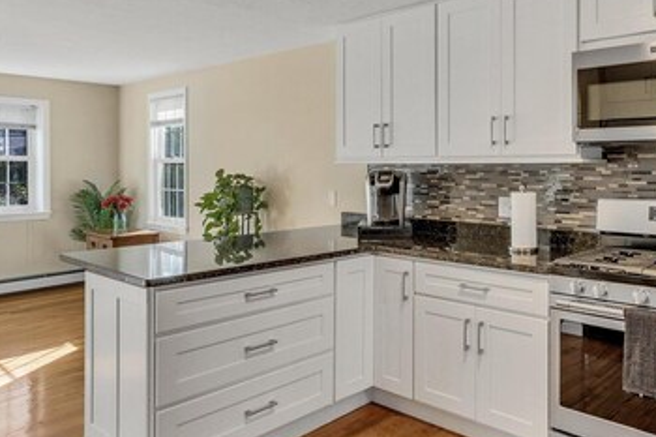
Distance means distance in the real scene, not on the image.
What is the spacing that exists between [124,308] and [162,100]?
4230 millimetres

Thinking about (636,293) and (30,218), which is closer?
(636,293)

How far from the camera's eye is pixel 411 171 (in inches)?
143

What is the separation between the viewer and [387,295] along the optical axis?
121 inches

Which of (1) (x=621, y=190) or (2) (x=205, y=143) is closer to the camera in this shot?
(1) (x=621, y=190)

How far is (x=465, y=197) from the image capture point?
3.37 metres

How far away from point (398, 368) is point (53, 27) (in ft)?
10.7

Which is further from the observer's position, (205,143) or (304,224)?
(205,143)

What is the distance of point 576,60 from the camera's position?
239 cm

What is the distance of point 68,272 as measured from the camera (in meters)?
6.85

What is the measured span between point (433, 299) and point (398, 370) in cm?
48

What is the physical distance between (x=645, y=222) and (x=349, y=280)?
1.51 m

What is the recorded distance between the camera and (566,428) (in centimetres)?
233

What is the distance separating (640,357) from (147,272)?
1.93 meters

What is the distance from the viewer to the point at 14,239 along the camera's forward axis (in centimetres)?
643

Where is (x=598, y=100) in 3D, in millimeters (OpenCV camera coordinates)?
(1216, -527, 2343)

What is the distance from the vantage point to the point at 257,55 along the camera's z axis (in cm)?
486

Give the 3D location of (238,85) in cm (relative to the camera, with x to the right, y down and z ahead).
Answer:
(-77, -120, 514)

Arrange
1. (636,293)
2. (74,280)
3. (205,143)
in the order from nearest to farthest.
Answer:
1. (636,293)
2. (205,143)
3. (74,280)

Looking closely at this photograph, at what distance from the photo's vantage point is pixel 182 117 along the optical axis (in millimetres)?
5953

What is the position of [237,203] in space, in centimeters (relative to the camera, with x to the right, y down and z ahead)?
(-70, -14, 471)

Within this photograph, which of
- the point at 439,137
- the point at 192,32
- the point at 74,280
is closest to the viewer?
the point at 439,137

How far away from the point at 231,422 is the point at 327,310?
67cm
